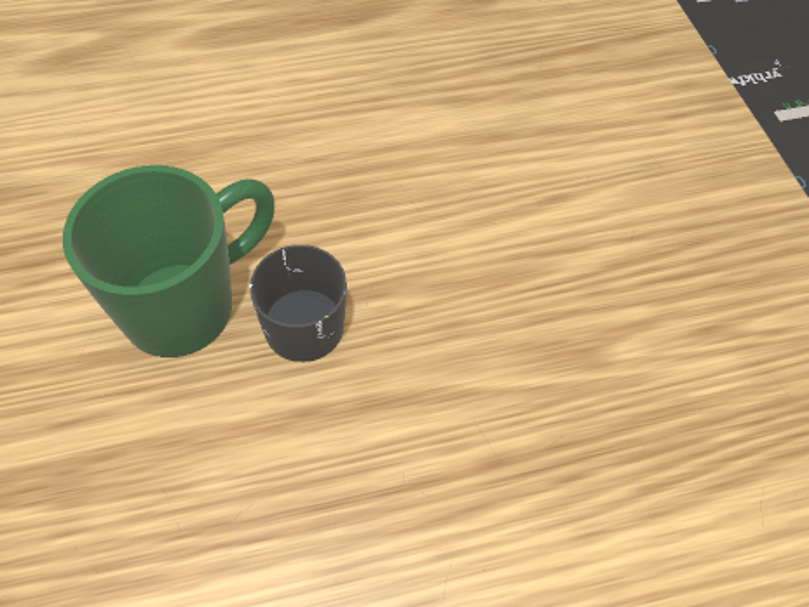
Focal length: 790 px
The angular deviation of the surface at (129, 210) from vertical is 5 deg.
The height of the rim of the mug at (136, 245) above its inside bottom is 7.2 centimetres.
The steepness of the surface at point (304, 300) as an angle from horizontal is 1 deg.
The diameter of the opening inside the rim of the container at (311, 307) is 4.4 centimetres.
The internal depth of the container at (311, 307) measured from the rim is 3.9 centimetres.
